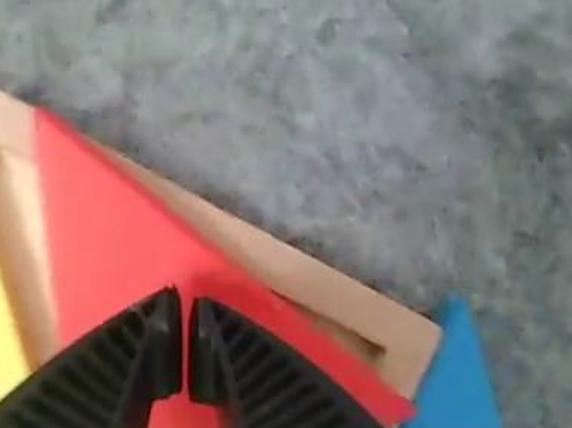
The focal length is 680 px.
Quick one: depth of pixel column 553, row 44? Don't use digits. seventeen centimetres
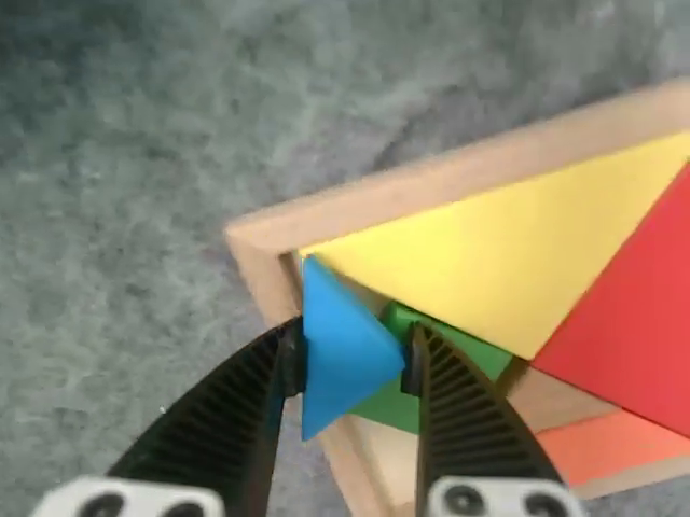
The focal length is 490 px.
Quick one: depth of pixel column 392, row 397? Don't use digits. fourteen centimetres
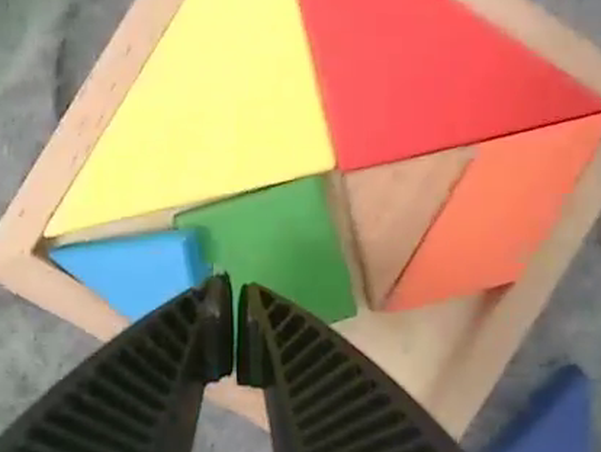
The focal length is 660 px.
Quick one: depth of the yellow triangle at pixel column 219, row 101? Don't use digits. fifteen centimetres
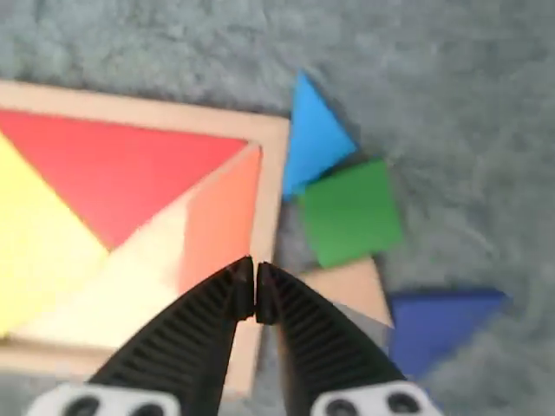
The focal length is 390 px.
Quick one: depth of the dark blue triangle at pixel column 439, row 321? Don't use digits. seventeen centimetres
